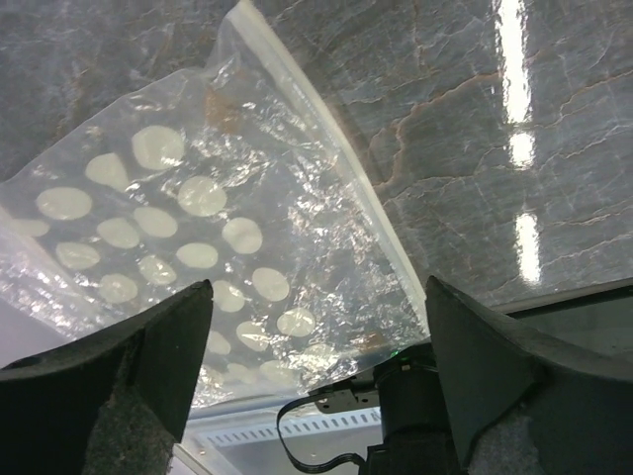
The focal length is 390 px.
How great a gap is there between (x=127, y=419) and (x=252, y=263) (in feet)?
0.687

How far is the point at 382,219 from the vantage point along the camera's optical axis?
0.264 m

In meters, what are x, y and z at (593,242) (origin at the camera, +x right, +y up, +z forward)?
(0.191, -0.003, 0.269)

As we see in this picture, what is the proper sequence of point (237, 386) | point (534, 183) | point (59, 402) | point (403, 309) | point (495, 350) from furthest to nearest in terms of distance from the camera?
point (237, 386) → point (403, 309) → point (534, 183) → point (495, 350) → point (59, 402)

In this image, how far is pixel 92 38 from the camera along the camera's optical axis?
0.665 feet

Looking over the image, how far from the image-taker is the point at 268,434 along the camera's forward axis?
1.451 ft

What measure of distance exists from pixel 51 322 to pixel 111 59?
0.854 ft

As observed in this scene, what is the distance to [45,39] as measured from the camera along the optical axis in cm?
20.4

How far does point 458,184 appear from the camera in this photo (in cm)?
24.6

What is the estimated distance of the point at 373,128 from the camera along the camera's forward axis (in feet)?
0.743

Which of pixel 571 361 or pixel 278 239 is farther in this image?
pixel 278 239

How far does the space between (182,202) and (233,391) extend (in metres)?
0.224

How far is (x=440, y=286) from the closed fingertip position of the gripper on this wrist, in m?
0.045

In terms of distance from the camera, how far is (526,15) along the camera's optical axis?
18.9 cm

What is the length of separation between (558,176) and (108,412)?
0.261 m

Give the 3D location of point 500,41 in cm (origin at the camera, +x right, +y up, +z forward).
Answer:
(9.2, 10.1, 19.6)

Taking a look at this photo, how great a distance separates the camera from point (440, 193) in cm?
25.0

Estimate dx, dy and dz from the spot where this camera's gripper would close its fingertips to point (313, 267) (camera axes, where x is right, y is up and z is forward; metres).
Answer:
(-0.005, -0.003, 0.143)

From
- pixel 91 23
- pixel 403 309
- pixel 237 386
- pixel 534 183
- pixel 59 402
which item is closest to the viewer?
pixel 59 402

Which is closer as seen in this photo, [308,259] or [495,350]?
[495,350]

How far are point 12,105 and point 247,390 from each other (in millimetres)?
305

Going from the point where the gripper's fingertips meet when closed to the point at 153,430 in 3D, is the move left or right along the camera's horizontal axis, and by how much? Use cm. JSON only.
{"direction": "left", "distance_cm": 4.1}

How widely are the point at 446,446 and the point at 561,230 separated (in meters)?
0.168

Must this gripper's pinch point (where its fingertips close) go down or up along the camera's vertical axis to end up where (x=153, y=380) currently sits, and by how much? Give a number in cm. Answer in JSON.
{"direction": "down", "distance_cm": 1.7}

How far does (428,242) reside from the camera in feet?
0.901

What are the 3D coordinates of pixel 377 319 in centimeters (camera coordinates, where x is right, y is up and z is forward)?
(4.6, -6.6, 32.2)

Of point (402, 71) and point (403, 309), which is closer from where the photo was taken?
point (402, 71)
